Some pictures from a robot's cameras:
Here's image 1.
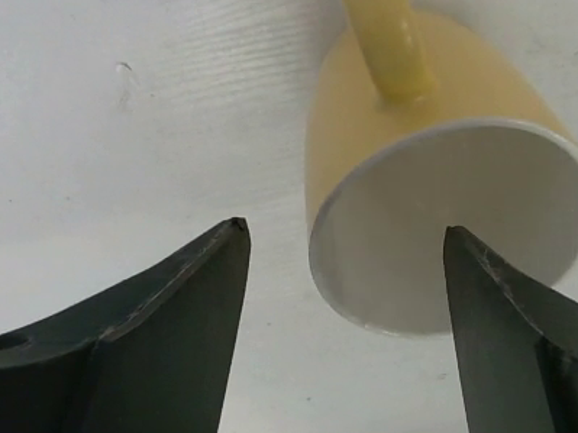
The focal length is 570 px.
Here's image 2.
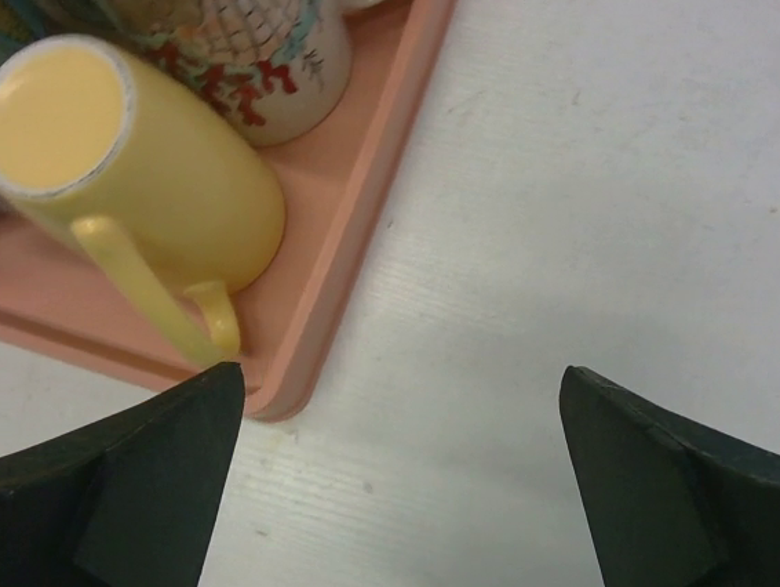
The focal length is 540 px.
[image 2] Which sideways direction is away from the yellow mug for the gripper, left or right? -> right
